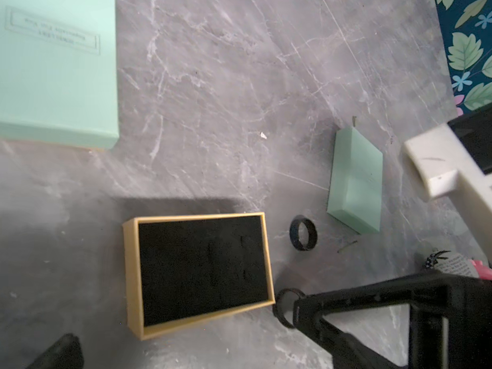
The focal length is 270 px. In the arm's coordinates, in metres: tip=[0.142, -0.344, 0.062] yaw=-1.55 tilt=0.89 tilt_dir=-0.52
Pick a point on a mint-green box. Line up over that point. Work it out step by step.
Mint-green box: pixel (46, 68)
Spot straight below the gripper: (174, 330)
Error right in the image ≈ -0.063 m
Error up in the image ≈ 0.098 m
Image right, in the arm's axes = (cos(yaw), sin(yaw)) = (cos(-1.55), sin(-1.55)) = (0.021, -1.000)
Image up, in the arm's axes = (-sin(yaw), cos(yaw)) = (1.000, 0.021)
Move = error right × image right + error up × image up = -0.063 × (0.021, -1.000) + 0.098 × (1.000, 0.021) = (0.097, 0.065) m
Goal = tip + move = (0.142, -0.344) + (0.097, 0.065) = (0.239, -0.279) m
Distance to move = √(0.097² + 0.065²) = 0.117 m
Already lined up (within 0.02 m)? 0.117 ≥ 0.02, so no
